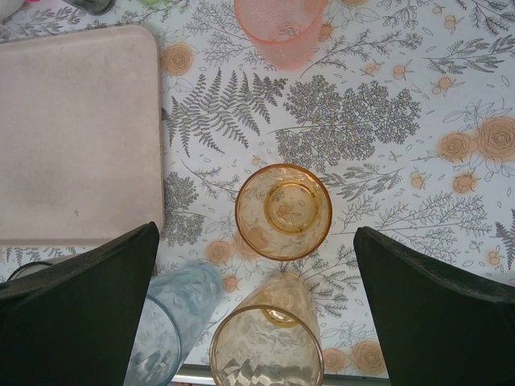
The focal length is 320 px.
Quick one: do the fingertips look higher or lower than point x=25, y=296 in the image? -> Higher.
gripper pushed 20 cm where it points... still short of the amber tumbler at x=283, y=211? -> No.
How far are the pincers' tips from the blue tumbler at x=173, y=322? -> 13.5 cm.
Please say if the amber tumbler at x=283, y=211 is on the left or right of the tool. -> Right.
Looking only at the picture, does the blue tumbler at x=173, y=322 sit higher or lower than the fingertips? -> Lower.
